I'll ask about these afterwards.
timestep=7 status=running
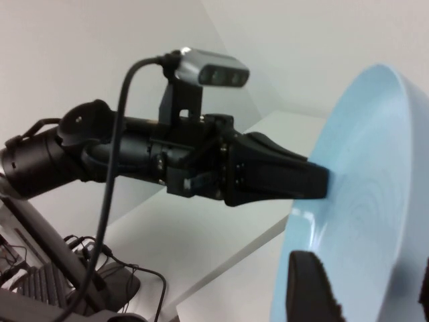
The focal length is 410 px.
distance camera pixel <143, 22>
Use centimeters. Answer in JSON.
{"answer_cm": 103.8}
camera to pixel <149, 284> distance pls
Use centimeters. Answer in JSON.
{"answer_cm": 82.4}
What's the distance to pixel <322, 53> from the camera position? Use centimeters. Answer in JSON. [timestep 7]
{"answer_cm": 81.3}
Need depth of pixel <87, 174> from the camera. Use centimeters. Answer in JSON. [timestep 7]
{"answer_cm": 35.2}
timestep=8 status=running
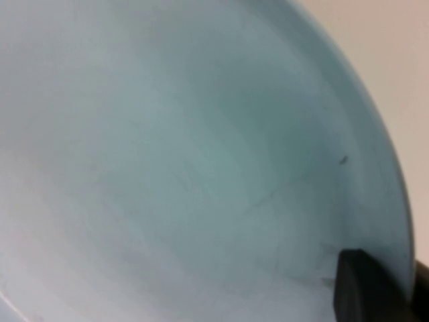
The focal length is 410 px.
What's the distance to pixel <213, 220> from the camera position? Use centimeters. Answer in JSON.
{"answer_cm": 15.9}
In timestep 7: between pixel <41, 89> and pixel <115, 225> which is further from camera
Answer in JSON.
{"answer": "pixel <115, 225>"}
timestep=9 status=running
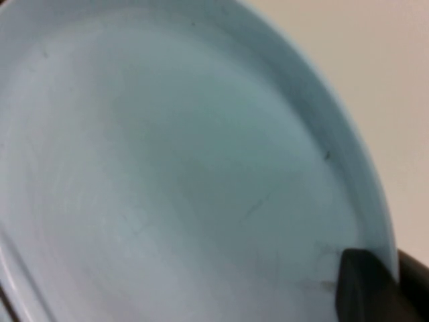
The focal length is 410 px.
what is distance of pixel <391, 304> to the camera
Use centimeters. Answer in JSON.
{"answer_cm": 8.5}
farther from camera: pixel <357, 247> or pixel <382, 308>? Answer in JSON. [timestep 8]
{"answer": "pixel <357, 247>"}
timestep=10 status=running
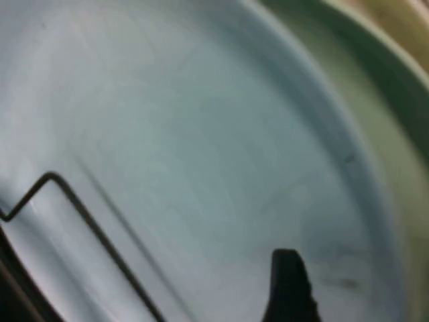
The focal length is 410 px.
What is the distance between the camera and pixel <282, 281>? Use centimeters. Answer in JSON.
{"answer_cm": 9.5}
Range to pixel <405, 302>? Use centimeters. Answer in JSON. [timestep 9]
{"answer_cm": 8.6}
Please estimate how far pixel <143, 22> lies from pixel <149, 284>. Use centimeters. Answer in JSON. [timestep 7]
{"answer_cm": 64.4}
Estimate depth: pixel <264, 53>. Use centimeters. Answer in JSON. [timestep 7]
{"answer_cm": 99.9}
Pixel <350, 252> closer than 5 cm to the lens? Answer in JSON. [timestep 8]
{"answer": false}
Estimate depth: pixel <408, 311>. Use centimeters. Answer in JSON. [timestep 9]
{"answer_cm": 8.3}
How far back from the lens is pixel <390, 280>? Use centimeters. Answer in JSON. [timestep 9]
{"answer_cm": 9.5}
